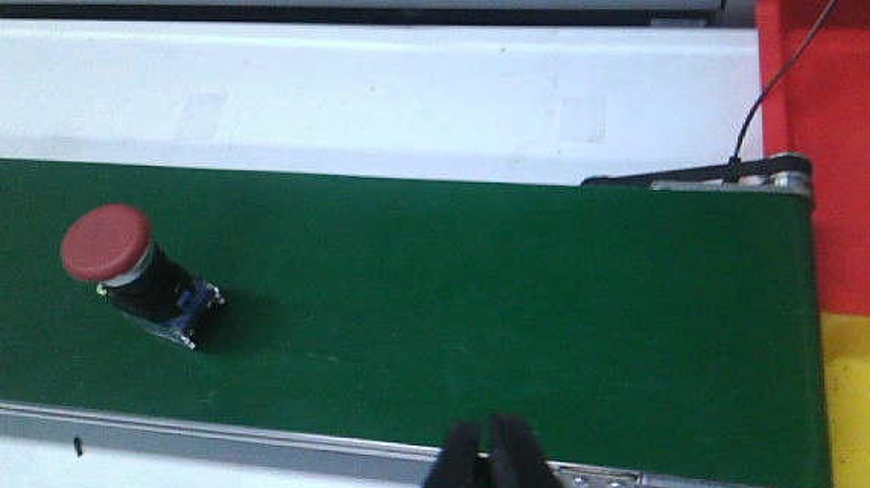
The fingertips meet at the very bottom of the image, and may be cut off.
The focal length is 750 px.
Prompt: Which way to the red button from the tool tip, left or right?
Response: left

Prompt: Report the distance the red button lies ahead of the fingertips along the gripper's heading. Use mm.
Response: 196mm

